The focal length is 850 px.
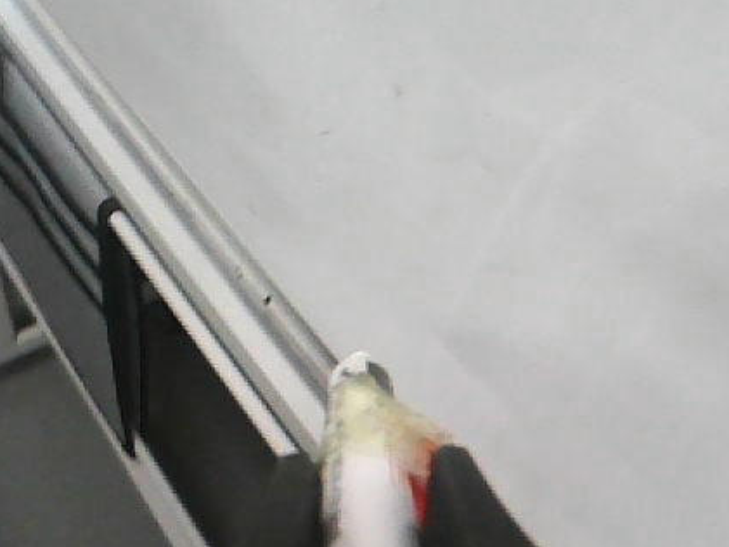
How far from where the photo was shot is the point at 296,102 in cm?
29.0

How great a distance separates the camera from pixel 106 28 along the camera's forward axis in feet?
1.348

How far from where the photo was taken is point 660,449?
206mm

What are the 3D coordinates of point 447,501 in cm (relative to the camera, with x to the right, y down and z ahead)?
(0.9, 2.6, 9.6)

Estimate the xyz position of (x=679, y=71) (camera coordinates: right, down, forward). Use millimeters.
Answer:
(62, -39, 167)

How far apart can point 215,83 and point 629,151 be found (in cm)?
19.7

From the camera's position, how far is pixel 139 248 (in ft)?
1.688

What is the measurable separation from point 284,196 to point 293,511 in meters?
0.236

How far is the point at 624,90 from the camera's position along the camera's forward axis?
0.586 feet

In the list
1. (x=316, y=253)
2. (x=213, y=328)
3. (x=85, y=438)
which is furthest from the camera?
(x=85, y=438)

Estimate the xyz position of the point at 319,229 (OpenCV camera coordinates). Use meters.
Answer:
(-0.016, -0.016, 0.309)

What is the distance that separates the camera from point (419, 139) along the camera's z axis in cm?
24.1

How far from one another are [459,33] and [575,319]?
0.077 meters

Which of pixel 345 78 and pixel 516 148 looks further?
pixel 345 78

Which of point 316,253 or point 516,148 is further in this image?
point 316,253

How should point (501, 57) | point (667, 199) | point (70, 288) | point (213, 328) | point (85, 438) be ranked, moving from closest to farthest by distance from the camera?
point (667, 199) < point (501, 57) < point (213, 328) < point (70, 288) < point (85, 438)

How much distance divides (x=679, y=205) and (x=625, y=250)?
0.063 feet

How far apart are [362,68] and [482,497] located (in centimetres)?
17.8

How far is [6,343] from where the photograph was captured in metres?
1.253

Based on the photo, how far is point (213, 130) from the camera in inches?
13.91

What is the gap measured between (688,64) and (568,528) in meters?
0.143

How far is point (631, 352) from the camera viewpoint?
0.665 ft

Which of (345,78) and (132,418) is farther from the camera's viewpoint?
(132,418)
